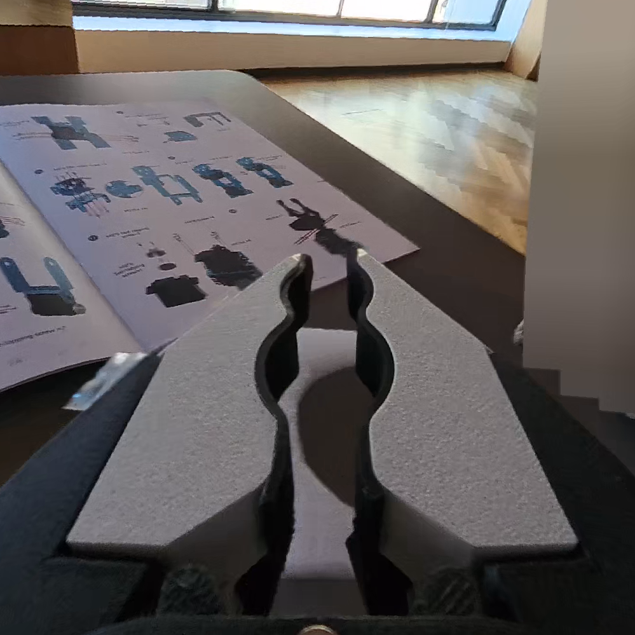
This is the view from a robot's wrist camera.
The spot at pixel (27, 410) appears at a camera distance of 21.5 cm.
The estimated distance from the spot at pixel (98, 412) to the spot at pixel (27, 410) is 15.5 cm.
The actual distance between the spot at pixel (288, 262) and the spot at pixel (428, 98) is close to 455.5 cm.
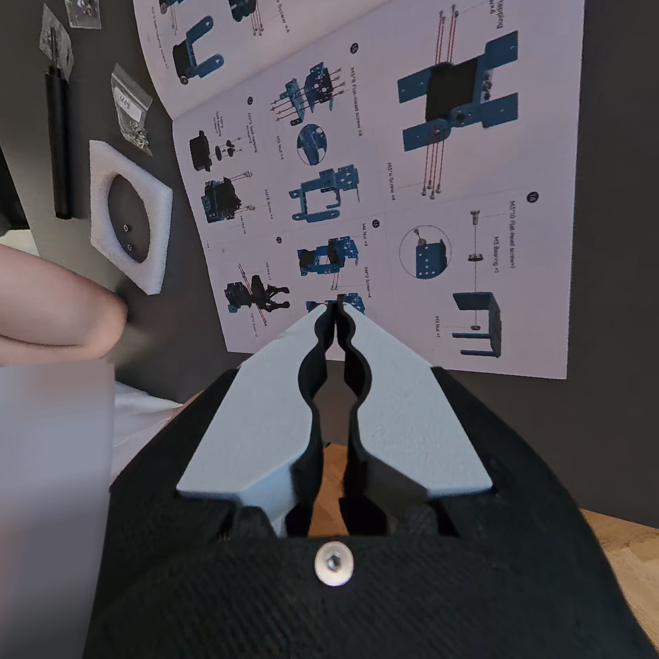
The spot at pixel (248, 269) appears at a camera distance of 29.2 cm.
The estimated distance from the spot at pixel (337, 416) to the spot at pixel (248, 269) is 15.0 cm.
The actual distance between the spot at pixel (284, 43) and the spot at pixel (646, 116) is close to 20.2 cm.
